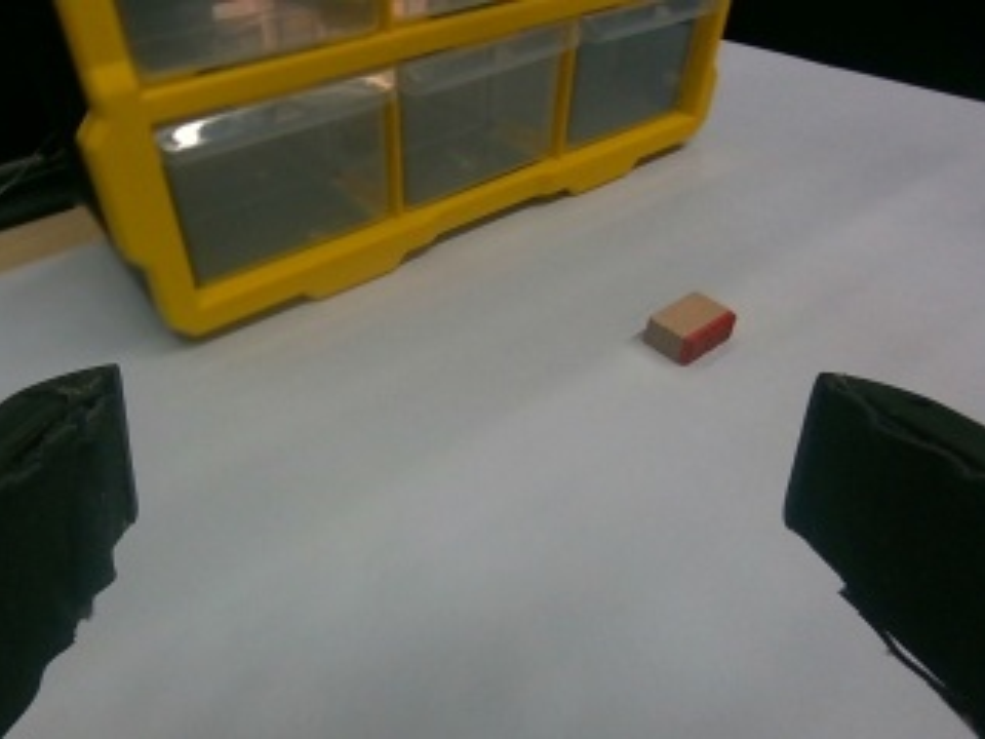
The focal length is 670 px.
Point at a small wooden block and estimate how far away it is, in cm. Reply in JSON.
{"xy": [687, 327], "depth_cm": 30.5}
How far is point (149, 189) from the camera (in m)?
0.273
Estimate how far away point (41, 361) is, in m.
0.331
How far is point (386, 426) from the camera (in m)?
0.290
